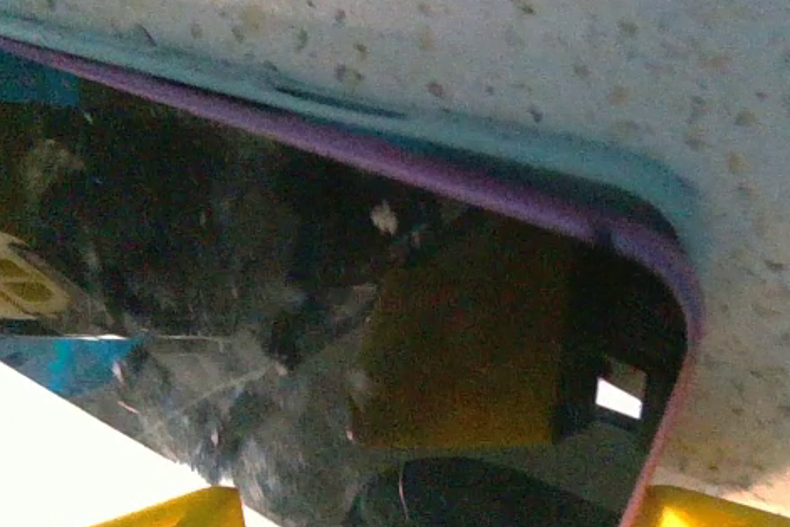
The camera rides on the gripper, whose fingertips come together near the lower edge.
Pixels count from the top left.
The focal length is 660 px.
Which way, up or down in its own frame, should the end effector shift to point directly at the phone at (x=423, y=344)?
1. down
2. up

2. up

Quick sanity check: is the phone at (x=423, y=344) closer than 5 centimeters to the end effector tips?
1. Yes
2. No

1. Yes

